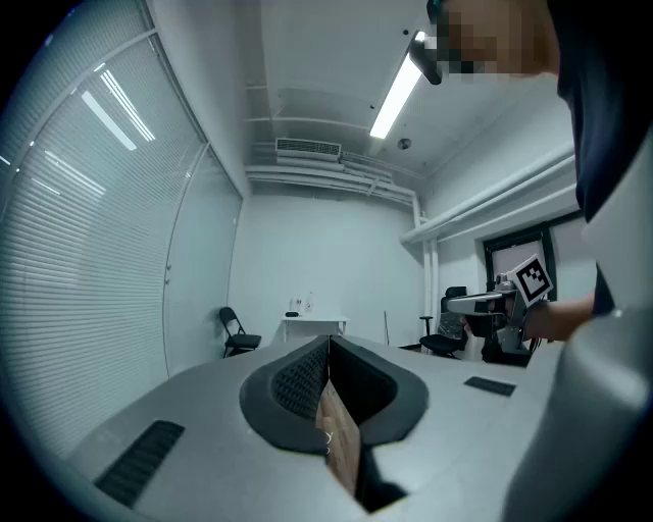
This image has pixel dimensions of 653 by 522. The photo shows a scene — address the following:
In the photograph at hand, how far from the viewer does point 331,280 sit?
8.068 feet

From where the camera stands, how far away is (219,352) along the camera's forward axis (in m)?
1.606

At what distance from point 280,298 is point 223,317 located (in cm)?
85.8

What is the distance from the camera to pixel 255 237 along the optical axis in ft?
7.778

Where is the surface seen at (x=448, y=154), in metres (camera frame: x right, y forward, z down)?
(2.021, 1.903, -1.772)

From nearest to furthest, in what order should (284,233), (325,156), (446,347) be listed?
(446,347) → (325,156) → (284,233)

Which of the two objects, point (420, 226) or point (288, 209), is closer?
point (420, 226)

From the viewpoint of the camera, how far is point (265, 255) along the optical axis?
2.345 m

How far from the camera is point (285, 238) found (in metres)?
2.461

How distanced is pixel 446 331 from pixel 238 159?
3.904 m

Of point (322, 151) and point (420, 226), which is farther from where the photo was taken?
point (420, 226)

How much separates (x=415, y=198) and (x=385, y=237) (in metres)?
0.914

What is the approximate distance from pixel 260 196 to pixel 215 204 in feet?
3.826

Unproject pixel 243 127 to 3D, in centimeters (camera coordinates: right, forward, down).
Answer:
(-123.0, 165.8, -190.7)

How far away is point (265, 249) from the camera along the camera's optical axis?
2364 millimetres

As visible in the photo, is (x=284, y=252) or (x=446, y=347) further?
(x=284, y=252)

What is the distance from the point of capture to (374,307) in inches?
98.73

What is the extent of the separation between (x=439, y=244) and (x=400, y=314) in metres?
1.466

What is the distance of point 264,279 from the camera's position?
227.2cm

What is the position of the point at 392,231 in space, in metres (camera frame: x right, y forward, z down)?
(1.248, 2.859, -0.536)

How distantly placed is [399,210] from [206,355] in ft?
12.998

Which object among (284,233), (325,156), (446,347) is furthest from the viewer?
(284,233)

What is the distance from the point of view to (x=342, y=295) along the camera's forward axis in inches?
96.40
